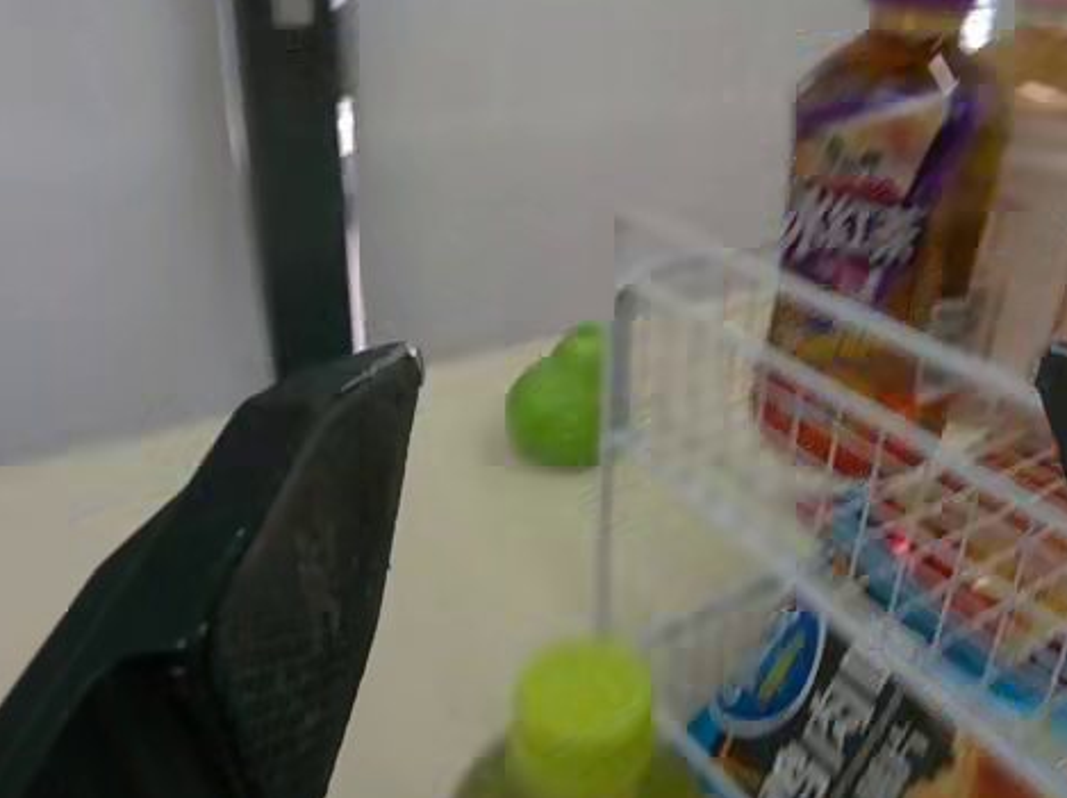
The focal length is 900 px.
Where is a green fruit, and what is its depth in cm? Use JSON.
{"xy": [551, 408], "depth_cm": 52.2}
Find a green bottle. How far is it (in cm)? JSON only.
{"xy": [583, 762], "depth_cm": 17.5}
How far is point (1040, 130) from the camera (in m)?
0.26
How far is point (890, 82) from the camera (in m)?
0.23
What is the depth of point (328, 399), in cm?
7.8
